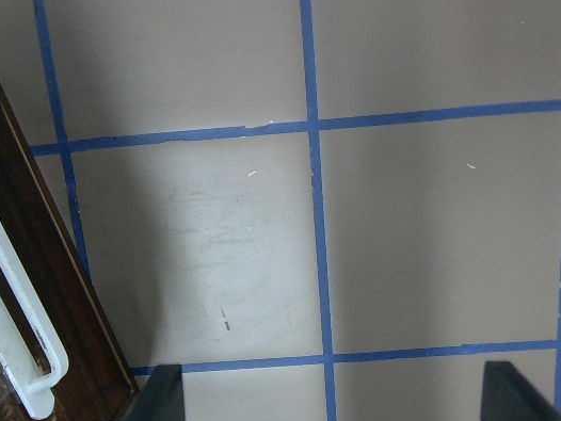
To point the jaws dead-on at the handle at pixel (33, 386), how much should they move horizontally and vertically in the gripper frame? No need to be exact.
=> left by 0.20 m, down by 0.09 m
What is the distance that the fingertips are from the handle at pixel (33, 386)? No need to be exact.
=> 0.28 m
